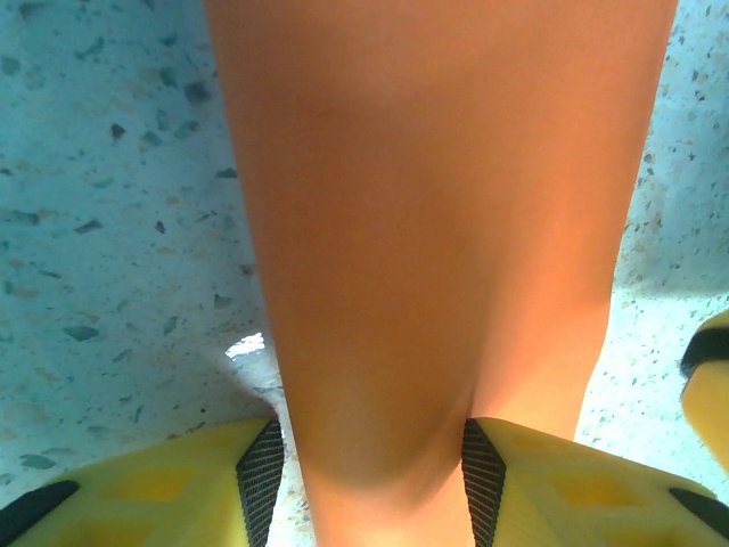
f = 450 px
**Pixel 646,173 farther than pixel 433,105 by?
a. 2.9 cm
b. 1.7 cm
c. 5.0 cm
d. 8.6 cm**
a

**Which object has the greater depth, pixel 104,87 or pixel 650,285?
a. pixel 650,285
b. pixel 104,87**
a

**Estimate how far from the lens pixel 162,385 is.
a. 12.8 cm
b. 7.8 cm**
b

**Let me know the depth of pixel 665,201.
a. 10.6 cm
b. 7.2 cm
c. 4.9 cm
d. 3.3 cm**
a

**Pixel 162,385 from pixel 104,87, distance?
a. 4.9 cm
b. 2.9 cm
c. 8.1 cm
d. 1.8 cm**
a

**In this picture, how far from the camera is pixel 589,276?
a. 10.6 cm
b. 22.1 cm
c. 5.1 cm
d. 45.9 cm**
a

